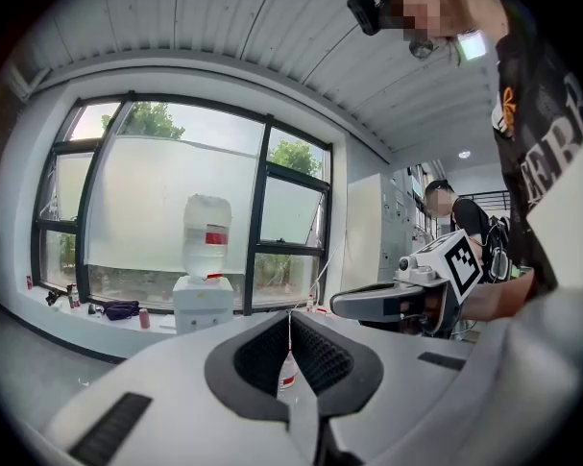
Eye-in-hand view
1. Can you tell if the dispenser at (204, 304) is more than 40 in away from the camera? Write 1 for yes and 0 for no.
0
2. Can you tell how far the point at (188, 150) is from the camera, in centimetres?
Roughly 112.7 cm.
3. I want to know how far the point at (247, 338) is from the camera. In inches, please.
Roughly 2.4 in.
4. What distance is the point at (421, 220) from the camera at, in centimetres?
Roughly 392.6 cm.
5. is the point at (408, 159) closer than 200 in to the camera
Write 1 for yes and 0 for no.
1
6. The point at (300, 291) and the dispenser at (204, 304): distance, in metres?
Roughly 1.274 m.
